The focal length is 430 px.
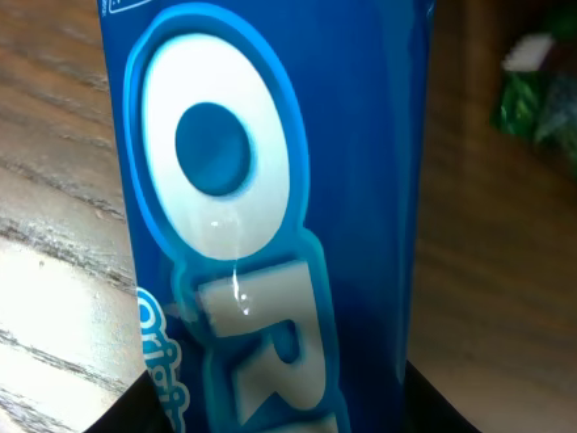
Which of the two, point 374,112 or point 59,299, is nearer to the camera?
point 374,112

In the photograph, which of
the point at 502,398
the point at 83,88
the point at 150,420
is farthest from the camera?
the point at 502,398

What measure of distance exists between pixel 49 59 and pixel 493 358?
0.398 feet

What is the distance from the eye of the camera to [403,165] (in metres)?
0.06

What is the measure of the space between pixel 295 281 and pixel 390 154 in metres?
0.02

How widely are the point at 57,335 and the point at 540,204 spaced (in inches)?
4.53

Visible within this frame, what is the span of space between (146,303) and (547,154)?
0.09m

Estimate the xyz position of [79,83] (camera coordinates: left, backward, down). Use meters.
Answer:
(0.043, -0.087, -0.028)

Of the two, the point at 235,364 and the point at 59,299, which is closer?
the point at 235,364

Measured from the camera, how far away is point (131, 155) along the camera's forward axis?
6.3cm

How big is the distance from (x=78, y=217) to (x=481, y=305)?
9.5 centimetres

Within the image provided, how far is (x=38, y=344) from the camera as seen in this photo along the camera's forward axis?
0.315ft

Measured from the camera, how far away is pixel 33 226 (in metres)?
0.09

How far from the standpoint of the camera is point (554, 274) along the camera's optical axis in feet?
0.33

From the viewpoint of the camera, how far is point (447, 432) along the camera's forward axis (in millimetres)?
58

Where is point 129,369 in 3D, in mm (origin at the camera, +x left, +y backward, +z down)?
(38, -98, 36)

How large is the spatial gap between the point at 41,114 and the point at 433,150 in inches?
3.31

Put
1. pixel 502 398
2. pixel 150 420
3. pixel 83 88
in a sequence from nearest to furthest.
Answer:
1. pixel 150 420
2. pixel 83 88
3. pixel 502 398

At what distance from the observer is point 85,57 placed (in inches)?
3.38

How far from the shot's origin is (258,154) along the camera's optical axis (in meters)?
0.06

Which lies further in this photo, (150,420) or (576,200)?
(576,200)

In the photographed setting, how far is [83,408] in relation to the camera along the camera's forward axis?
0.326 ft

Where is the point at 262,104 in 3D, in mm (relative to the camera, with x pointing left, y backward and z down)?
(4, -60, -16)
